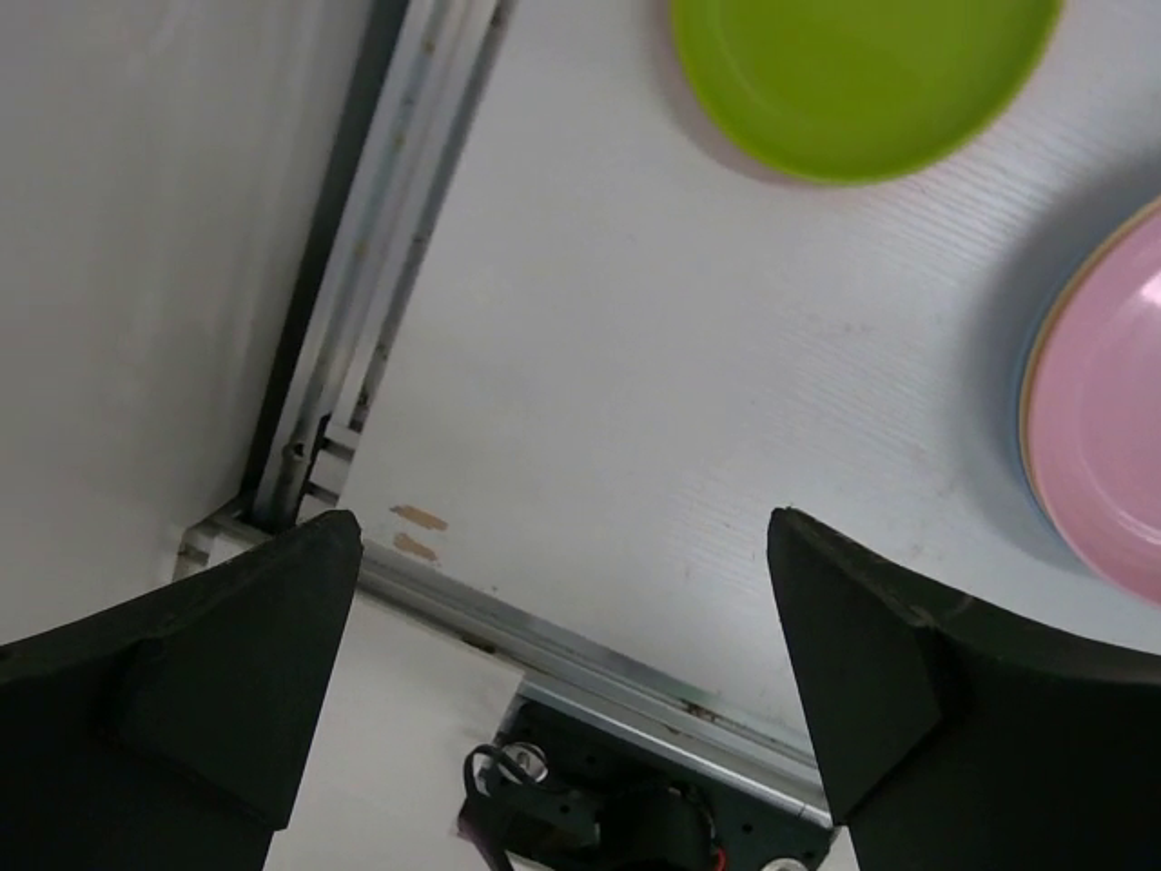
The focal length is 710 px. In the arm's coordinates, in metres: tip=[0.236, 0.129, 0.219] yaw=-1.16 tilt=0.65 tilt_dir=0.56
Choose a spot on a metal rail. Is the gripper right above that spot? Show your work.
Metal rail: at (363, 236)
Where the gripper would land: (622, 374)
Offset right in the picture ≈ -0.145 m
Offset up in the picture ≈ 0.068 m
Picture right, in the arm's axes = (cos(yaw), sin(yaw)) = (cos(-1.16), sin(-1.16)) = (0.399, -0.917)
Picture up, in the arm's axes = (-sin(yaw), cos(yaw)) = (0.917, 0.399)
Move = offset right * picture right + offset up * picture up = -0.145 * (0.399, -0.917) + 0.068 * (0.917, 0.399) = (0.005, 0.160) m
Target = tip + move = (0.236, 0.129) + (0.005, 0.160) = (0.241, 0.289) m
Length of the move = sqrt(0.005^2 + 0.160^2) = 0.160 m
Lined up (within 0.02 m)? 0.160 >= 0.02, so no
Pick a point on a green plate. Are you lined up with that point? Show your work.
Green plate: at (860, 71)
Where the gripper would land: (622, 374)
Offset right in the picture ≈ 0.101 m
Offset up in the picture ≈ 0.131 m
Picture right, in the arm's axes = (cos(yaw), sin(yaw)) = (cos(-1.16), sin(-1.16)) = (0.399, -0.917)
Picture up, in the arm's axes = (-sin(yaw), cos(yaw)) = (0.917, 0.399)
Move = offset right * picture right + offset up * picture up = 0.101 * (0.399, -0.917) + 0.131 * (0.917, 0.399) = (0.160, -0.040) m
Target = tip + move = (0.236, 0.129) + (0.160, -0.040) = (0.396, 0.089) m
Length of the move = sqrt(0.160^2 + (-0.040)^2) = 0.165 m
Lined up (within 0.02 m)? 0.165 >= 0.02, so no
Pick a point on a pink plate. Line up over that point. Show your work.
Pink plate: at (1109, 436)
Where the gripper would land: (622, 374)
Offset right in the picture ≈ 0.230 m
Offset up in the picture ≈ -0.027 m
Picture right, in the arm's axes = (cos(yaw), sin(yaw)) = (cos(-1.16), sin(-1.16)) = (0.399, -0.917)
Picture up, in the arm's axes = (-sin(yaw), cos(yaw)) = (0.917, 0.399)
Move = offset right * picture right + offset up * picture up = 0.230 * (0.399, -0.917) + (-0.027) * (0.917, 0.399) = (0.067, -0.222) m
Target = tip + move = (0.236, 0.129) + (0.067, -0.222) = (0.303, -0.093) m
Length of the move = sqrt(0.067^2 + (-0.222)^2) = 0.232 m
Lined up already (within 0.02 m)? 0.232 >= 0.02, so no
